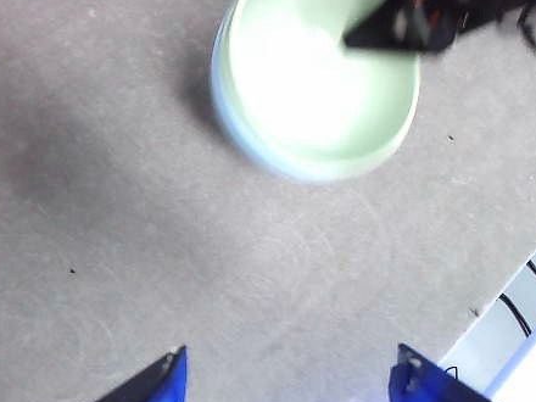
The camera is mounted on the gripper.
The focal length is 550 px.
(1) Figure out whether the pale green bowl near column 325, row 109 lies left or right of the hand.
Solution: right
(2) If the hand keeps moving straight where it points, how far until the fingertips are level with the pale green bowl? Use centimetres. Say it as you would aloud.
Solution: twenty-nine centimetres
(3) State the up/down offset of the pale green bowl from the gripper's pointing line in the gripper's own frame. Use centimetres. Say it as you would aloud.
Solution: up by three centimetres
